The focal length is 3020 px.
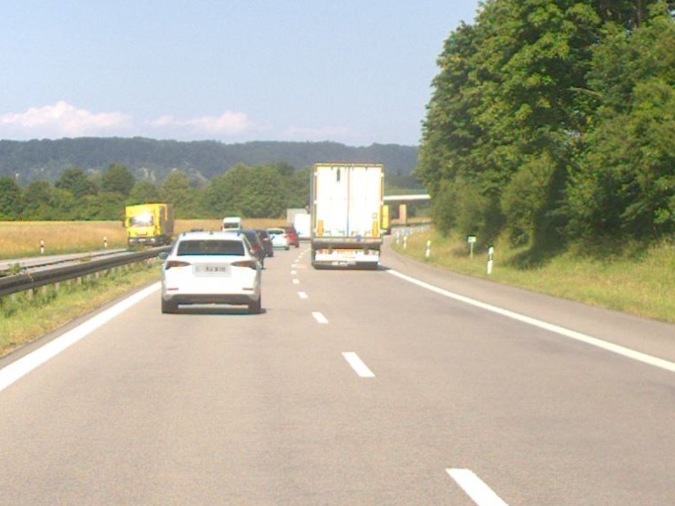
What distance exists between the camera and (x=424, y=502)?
16.8 metres

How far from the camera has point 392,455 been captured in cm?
2002

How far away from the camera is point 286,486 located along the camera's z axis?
58.6ft

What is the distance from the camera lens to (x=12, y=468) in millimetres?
18650

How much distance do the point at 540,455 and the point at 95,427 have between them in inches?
163

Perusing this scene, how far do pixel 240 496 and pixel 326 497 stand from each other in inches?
19.2

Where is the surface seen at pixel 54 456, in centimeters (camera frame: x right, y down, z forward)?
(-184, 131, 1957)

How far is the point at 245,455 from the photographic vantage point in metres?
19.9

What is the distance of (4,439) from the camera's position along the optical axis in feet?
69.5

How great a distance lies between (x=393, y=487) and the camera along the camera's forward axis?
1779 cm

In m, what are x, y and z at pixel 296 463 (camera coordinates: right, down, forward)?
(-0.27, 1.35, 19.40)

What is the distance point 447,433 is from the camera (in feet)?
74.0

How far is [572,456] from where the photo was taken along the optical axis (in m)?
20.3

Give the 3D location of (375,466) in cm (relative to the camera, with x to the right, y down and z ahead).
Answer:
(24, 135, 1909)
